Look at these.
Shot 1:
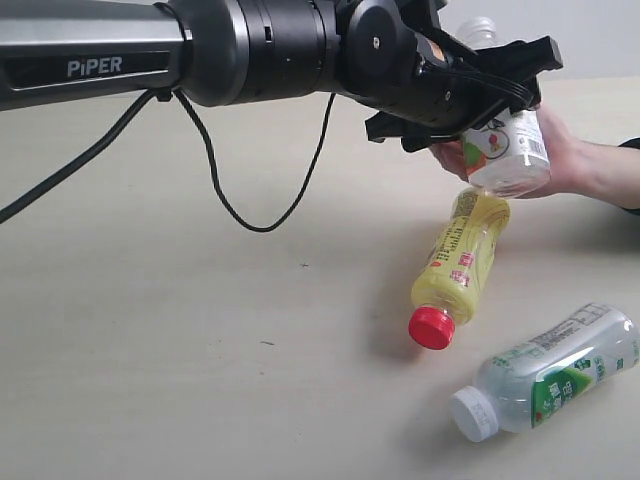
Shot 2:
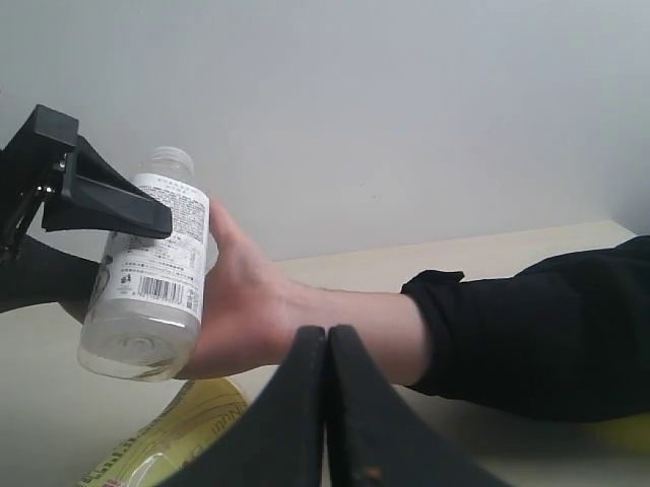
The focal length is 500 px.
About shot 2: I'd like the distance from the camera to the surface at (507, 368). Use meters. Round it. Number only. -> 0.31
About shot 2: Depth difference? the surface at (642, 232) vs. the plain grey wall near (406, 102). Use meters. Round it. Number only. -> 0.11
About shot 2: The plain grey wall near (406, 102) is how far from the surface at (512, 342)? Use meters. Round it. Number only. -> 0.40
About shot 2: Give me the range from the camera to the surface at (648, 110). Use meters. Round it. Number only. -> 0.67
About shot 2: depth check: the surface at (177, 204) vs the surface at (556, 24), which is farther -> surface at (556, 24)
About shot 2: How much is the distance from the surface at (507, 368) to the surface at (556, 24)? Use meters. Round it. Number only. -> 0.47
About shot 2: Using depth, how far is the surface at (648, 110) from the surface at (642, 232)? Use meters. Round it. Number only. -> 0.19
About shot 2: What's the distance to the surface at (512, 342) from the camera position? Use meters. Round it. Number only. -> 0.31
